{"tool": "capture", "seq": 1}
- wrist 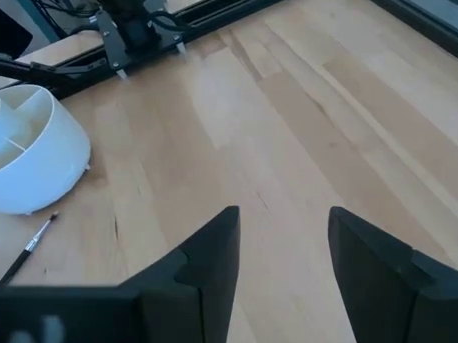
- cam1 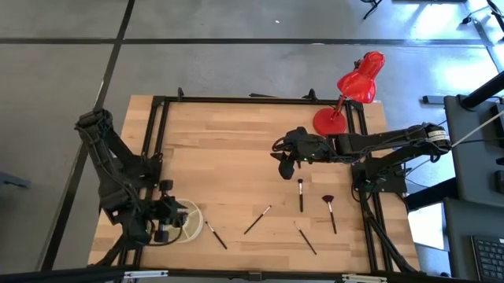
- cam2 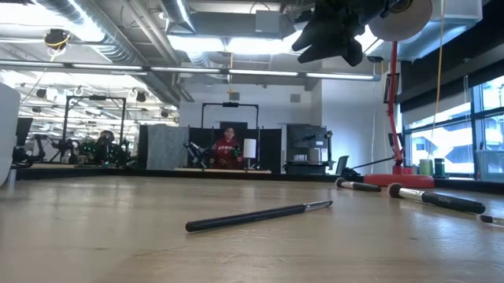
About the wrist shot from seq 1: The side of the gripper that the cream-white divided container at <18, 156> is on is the left.
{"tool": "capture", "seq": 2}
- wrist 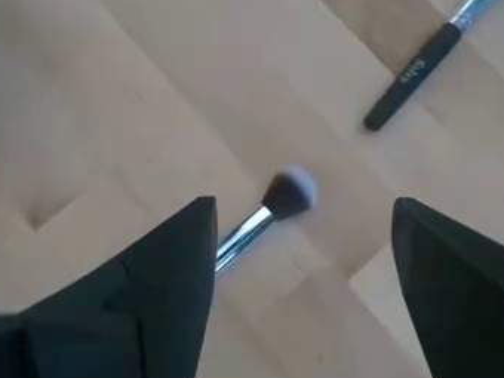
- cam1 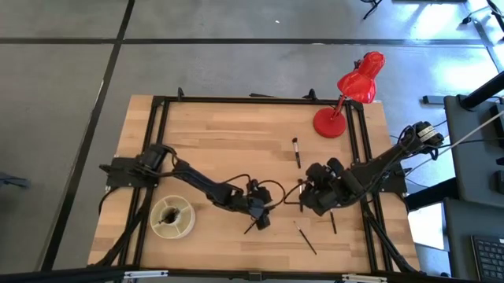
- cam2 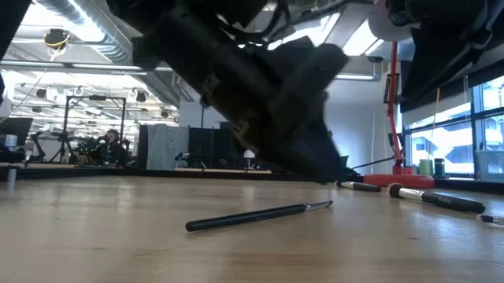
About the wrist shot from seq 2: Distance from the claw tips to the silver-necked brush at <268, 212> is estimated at 5.0 inches.
